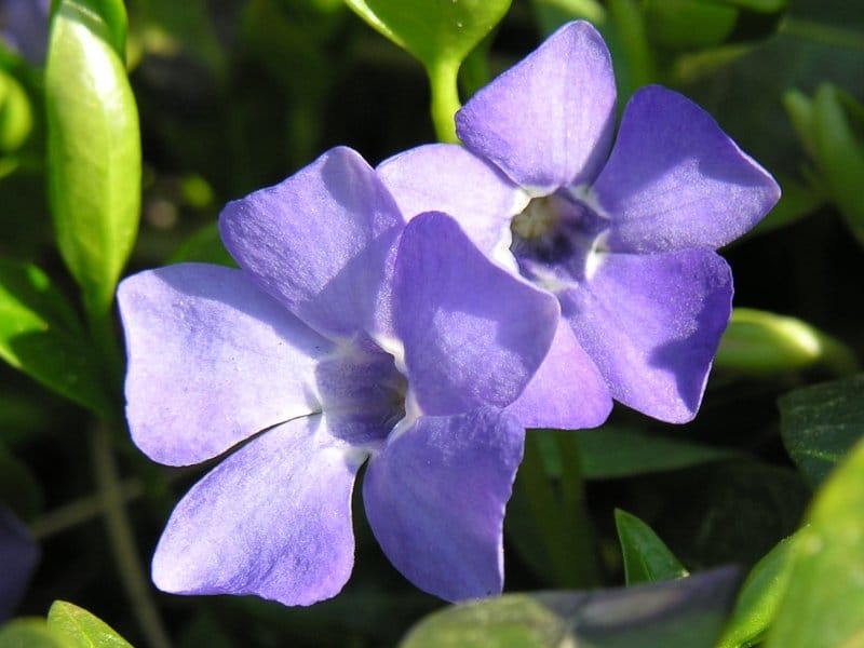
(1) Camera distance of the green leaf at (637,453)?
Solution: 141 mm.
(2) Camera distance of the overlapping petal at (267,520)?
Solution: 117 mm.
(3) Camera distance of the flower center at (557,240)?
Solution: 134 mm.
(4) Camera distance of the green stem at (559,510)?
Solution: 135 mm.
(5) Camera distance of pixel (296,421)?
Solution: 124 mm.
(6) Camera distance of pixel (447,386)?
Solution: 114 mm.
